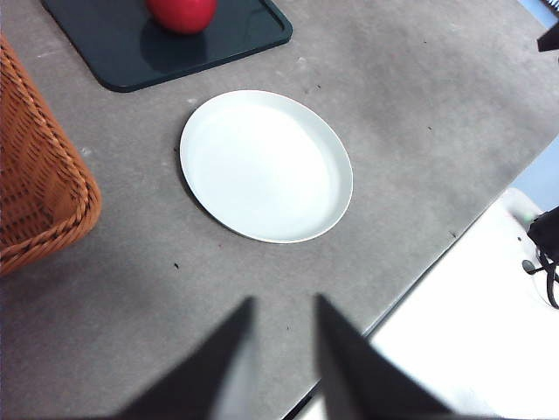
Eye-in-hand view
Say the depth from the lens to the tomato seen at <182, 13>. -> about 43.3 cm
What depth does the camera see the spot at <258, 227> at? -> about 38.8 cm
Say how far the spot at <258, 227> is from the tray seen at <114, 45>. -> about 25.2 cm
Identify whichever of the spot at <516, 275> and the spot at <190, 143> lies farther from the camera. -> the spot at <516, 275>
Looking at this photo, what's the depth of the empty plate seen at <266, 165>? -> about 42.6 cm
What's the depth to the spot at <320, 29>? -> about 57.1 cm
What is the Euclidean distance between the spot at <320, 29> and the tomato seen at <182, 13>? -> about 21.7 cm
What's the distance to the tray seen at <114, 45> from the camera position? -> about 42.8 cm
